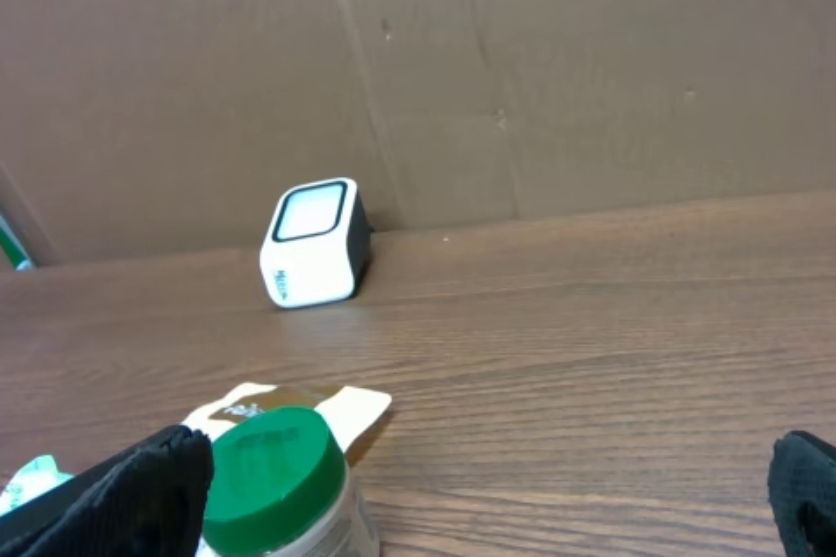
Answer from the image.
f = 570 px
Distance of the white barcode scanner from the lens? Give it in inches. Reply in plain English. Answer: Maybe 21.7 in.
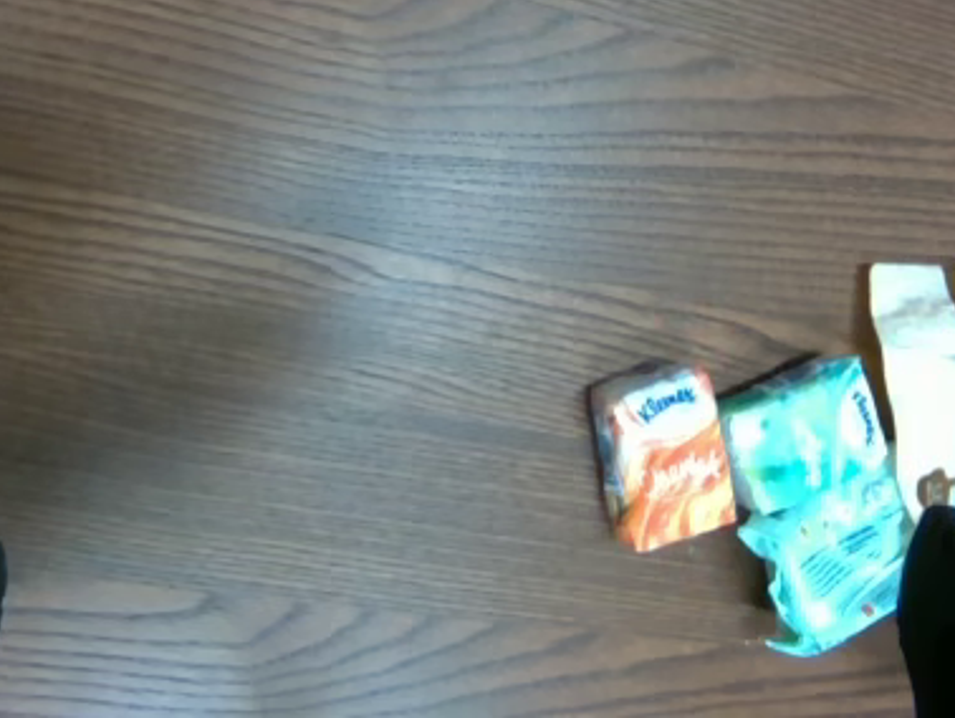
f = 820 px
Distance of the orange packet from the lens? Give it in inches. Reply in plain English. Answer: Maybe 14.2 in.
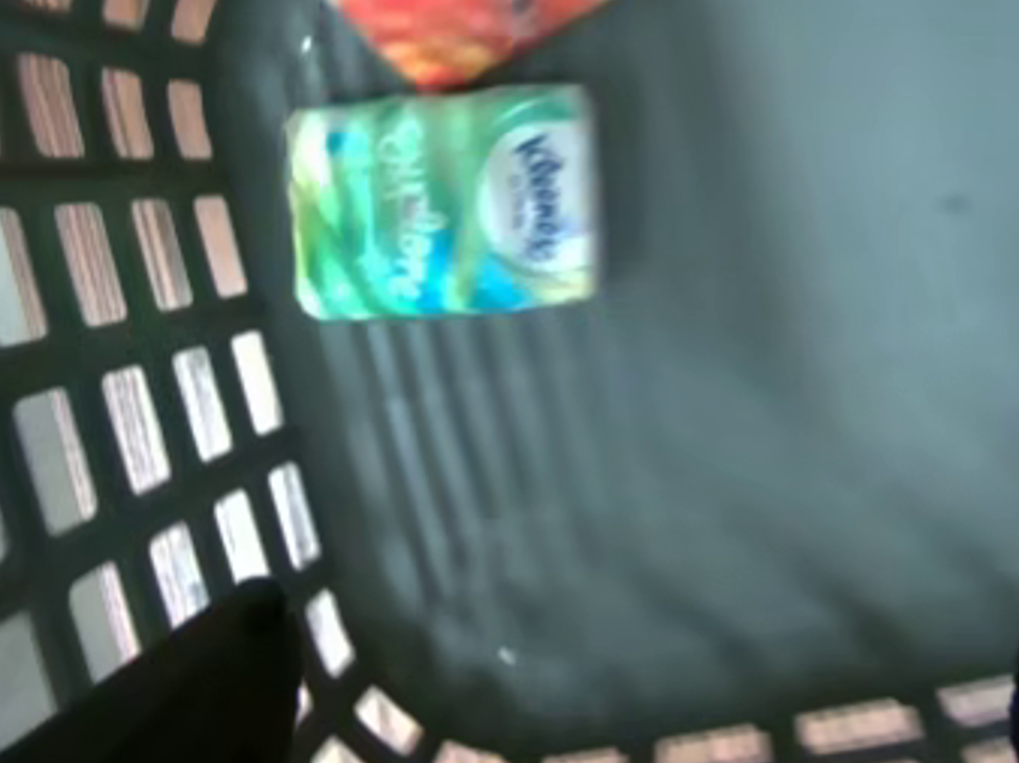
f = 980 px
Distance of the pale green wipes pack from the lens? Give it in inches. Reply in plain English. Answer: Maybe 9.1 in.
